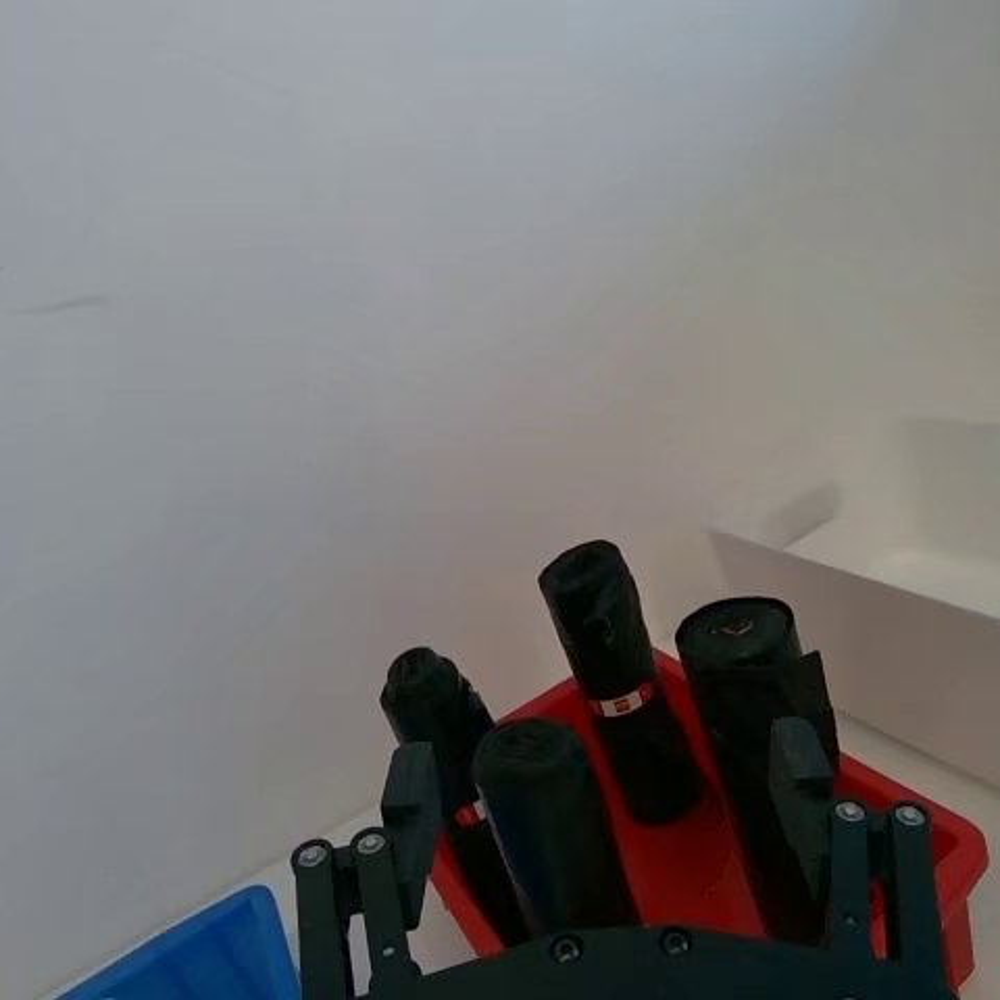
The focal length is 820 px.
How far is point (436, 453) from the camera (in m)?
0.52
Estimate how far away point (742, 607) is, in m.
0.33
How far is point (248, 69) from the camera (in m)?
0.43
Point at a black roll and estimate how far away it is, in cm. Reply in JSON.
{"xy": [588, 584], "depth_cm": 39.1}
